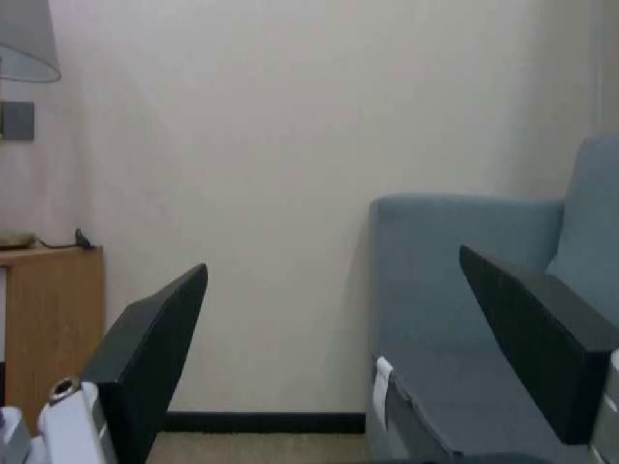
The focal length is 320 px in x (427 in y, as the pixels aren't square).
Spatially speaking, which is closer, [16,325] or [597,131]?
[16,325]

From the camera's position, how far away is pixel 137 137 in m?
0.986

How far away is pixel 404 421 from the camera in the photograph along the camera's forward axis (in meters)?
0.519

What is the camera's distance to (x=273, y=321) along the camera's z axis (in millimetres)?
1012

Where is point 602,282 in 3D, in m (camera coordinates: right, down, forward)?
(0.597, 0.083, 0.639)

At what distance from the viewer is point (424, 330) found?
83.5 cm

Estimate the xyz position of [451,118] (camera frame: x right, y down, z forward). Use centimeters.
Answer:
(46.3, -26.9, 102.8)

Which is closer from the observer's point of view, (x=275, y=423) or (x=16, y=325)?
(x=16, y=325)

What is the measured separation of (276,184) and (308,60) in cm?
31.1

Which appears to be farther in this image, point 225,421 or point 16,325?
point 225,421

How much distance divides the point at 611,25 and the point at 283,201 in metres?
1.126

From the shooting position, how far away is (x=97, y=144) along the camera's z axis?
0.980 m

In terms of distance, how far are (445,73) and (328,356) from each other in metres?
0.786

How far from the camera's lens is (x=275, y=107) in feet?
3.293

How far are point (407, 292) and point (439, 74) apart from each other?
554 mm

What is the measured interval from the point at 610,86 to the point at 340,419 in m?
1.188

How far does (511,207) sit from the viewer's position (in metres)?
0.859

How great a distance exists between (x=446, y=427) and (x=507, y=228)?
0.596m

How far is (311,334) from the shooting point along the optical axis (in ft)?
3.345

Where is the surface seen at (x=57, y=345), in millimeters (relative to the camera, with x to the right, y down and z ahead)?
(-625, 218, 780)

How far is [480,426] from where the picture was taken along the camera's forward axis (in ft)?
1.390
